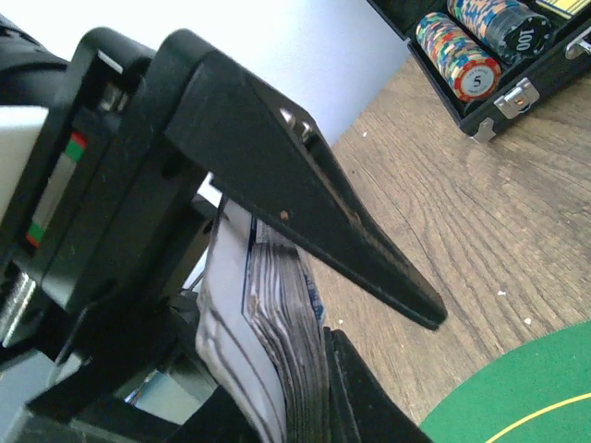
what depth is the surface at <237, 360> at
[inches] That's 2.7 inches.
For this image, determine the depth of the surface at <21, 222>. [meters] 0.086 meters from the camera.
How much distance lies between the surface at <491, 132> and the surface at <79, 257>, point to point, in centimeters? 32.4 centimeters or so.
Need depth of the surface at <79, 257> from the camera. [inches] Approximately 3.3 inches.
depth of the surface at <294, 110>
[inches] 4.3 inches from the camera.
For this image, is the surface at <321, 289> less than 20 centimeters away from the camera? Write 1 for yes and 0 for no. 0
